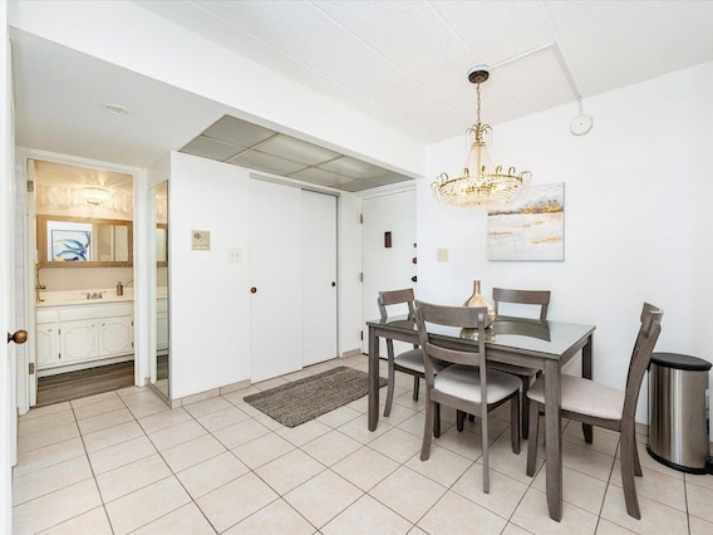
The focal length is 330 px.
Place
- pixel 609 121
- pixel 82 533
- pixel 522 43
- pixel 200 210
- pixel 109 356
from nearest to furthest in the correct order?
pixel 82 533 → pixel 522 43 → pixel 609 121 → pixel 200 210 → pixel 109 356

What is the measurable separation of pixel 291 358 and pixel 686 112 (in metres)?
3.99

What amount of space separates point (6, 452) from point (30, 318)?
245cm

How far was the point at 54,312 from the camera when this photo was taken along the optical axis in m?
3.79

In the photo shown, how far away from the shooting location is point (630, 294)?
228 centimetres

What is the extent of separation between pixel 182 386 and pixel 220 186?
1821mm

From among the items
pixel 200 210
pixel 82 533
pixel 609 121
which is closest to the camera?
pixel 82 533

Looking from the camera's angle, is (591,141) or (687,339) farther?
(591,141)

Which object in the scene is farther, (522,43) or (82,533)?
(522,43)

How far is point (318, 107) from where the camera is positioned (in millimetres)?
2495

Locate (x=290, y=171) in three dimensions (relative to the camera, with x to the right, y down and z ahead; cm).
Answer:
(-67, -100, 345)

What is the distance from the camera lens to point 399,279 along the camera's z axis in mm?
4014

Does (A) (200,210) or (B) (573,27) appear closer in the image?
(B) (573,27)

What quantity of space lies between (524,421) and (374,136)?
2593 mm

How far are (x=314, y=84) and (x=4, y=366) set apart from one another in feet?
7.31

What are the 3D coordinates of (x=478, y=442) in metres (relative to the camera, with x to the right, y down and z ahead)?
(0.85, 1.21, 2.21)

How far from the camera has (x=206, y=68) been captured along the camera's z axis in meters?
1.94

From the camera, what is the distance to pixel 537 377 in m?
2.15

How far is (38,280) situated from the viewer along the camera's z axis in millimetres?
4091

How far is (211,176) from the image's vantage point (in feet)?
10.2

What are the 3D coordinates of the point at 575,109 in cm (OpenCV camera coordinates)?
(177, -127, 254)

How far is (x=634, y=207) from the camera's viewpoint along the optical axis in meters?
2.27

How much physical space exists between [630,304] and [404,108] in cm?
230
